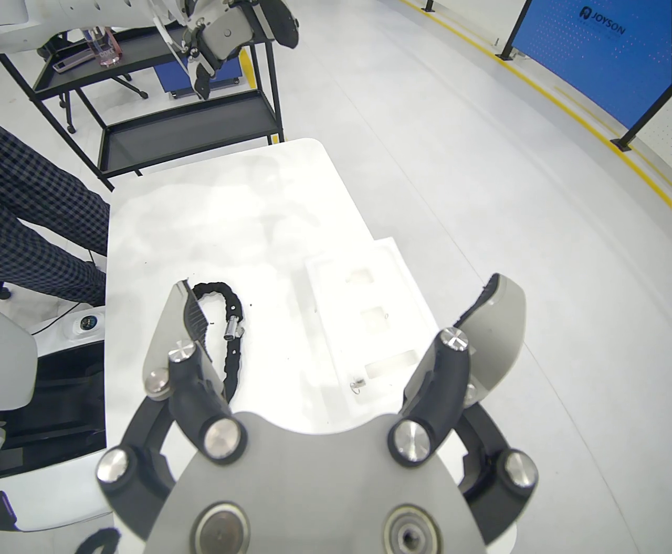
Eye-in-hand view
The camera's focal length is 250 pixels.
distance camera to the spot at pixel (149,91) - 2.00 m
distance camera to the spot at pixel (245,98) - 1.26 m
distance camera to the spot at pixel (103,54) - 0.76 m
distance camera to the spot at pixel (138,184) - 0.67 m
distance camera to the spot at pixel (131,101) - 1.93 m
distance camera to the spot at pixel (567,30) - 1.68 m
